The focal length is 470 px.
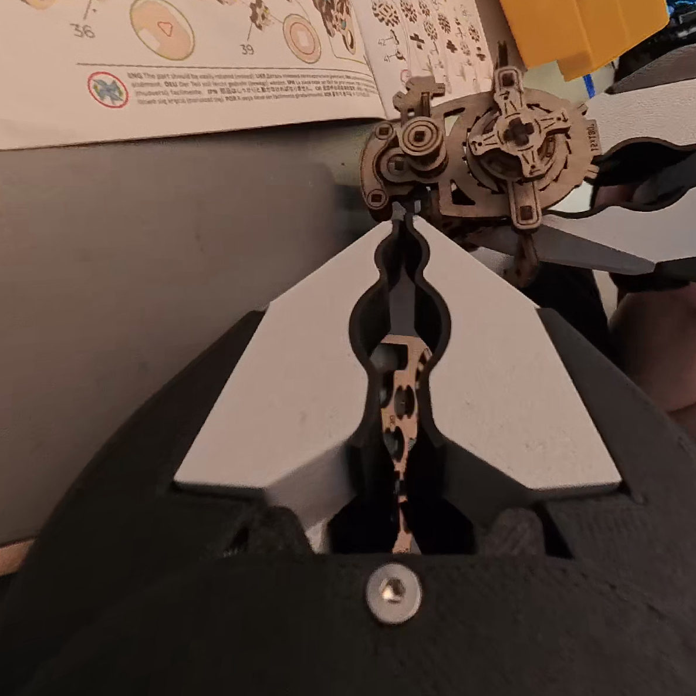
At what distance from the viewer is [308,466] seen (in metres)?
0.072

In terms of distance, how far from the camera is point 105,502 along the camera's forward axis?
72 mm

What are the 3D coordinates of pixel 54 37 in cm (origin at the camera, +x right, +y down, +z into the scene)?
(-5.8, -6.2, 9.2)

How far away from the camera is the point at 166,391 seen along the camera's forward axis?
0.086m

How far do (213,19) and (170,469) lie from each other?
0.363ft

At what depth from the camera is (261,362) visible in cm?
8.8

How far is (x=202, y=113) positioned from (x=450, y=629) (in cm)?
11.6

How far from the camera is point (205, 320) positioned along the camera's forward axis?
11.6 centimetres

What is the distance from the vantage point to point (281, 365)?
8.7 cm

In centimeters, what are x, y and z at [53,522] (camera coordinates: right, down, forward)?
(-3.7, 2.1, 7.1)

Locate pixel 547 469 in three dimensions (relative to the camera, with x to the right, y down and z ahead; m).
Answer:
(0.028, 0.016, 0.067)

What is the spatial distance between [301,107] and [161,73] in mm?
42

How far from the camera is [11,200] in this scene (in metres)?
0.089

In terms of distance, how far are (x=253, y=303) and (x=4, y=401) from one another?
0.053 meters

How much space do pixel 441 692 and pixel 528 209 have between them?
117mm

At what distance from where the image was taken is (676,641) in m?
0.049

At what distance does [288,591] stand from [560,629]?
0.028 meters

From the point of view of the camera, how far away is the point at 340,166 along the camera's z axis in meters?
0.155
